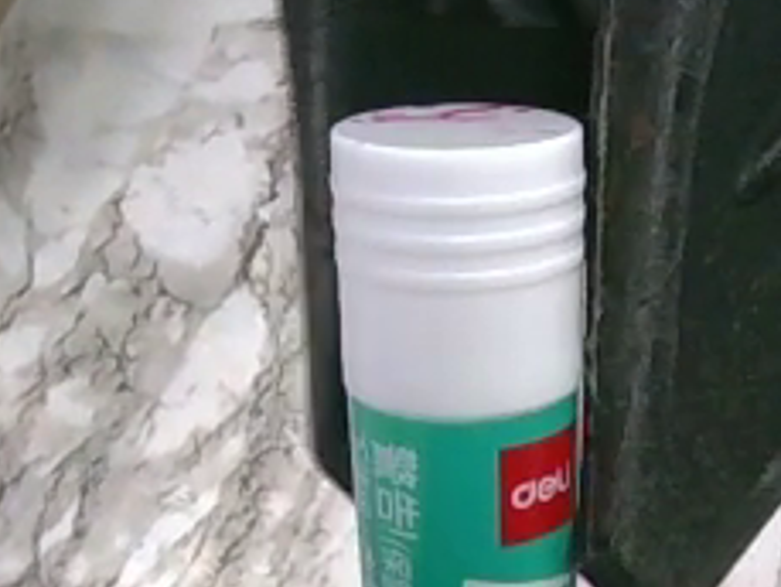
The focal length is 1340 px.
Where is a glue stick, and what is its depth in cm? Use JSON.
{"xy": [455, 199], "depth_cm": 9.6}
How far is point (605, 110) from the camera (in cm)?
10.8
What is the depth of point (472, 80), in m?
0.121
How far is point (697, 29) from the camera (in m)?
0.099
